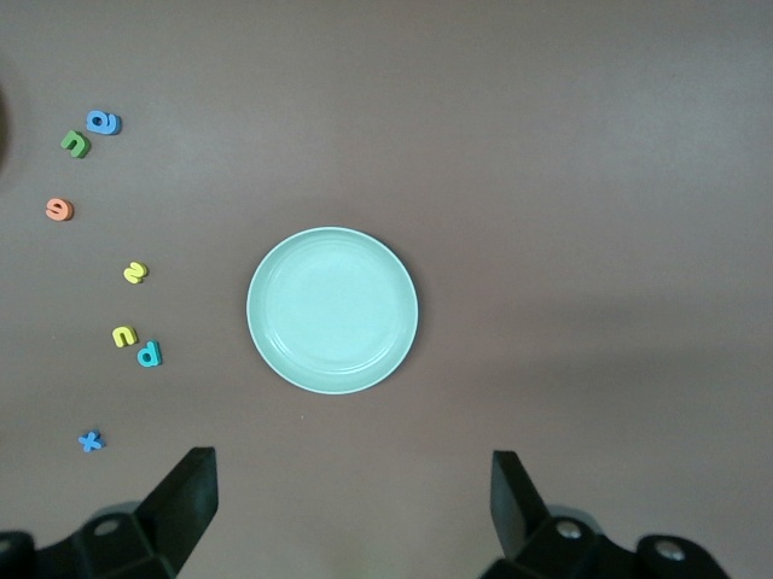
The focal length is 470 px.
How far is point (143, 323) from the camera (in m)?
0.578
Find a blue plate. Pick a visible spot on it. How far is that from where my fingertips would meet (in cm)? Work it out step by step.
Where the fingertips would meet: at (358, 461), depth ≈ 16.4 cm
Blue plate: at (331, 296), depth ≈ 55.7 cm
Ahead = object depth - fingertip depth = 55.7 - 16.4 = 39.3 cm
Right of the fingertips ≈ -5.8 cm
Down from the fingertips ≈ -5.4 cm
Distance = sqrt(ahead^2 + right^2 + down^2) = sqrt(39.3^2 + (-5.8)^2 + (-5.4)^2) = 40.1 cm
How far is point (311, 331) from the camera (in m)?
0.565
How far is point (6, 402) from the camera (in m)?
0.602
